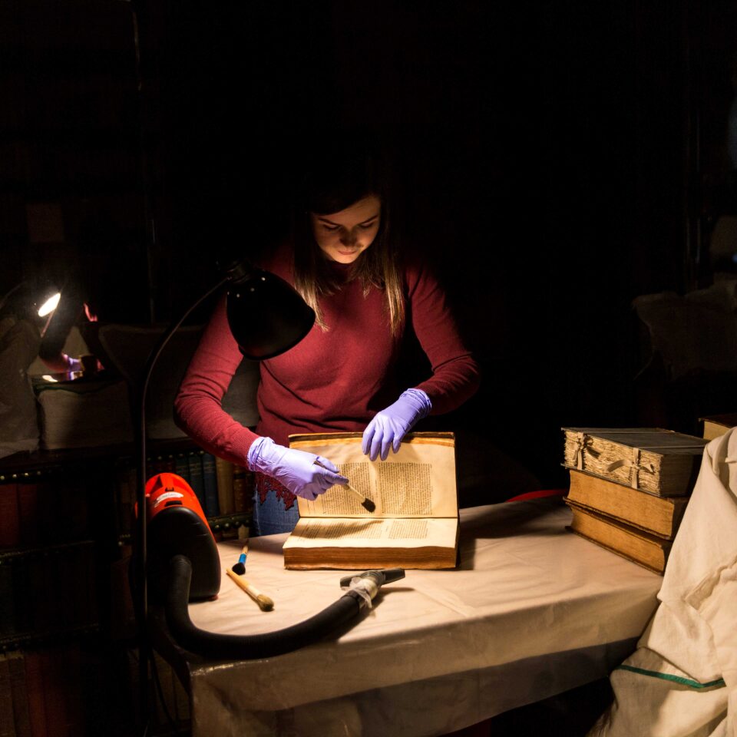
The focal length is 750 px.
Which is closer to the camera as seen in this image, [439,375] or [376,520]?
[376,520]

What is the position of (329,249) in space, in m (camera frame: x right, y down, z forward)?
(-0.10, -0.31, 1.95)

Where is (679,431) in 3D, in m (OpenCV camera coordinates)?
(1.22, 0.25, 2.94)

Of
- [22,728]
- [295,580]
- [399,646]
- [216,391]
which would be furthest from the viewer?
[22,728]

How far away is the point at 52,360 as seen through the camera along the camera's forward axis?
282 cm

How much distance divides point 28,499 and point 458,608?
5.83ft

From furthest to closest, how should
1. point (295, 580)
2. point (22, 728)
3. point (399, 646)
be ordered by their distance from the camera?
point (22, 728) → point (295, 580) → point (399, 646)

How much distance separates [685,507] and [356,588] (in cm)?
65

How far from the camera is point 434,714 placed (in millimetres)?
1261

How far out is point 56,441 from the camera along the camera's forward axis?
8.50 feet

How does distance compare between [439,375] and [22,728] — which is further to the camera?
[22,728]

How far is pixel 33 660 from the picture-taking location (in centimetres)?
246

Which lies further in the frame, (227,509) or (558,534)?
(227,509)

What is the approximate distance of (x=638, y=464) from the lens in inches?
57.7

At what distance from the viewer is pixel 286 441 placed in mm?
2014

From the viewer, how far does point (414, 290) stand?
2.09m

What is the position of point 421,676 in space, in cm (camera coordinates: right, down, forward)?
(9, 50, 121)

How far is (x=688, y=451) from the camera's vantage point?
1437 mm

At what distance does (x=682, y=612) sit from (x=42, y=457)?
2.03m

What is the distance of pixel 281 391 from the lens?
79.8 inches

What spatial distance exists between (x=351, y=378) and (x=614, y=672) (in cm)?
97

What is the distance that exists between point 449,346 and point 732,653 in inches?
42.0

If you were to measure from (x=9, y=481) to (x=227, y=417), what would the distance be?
107 cm
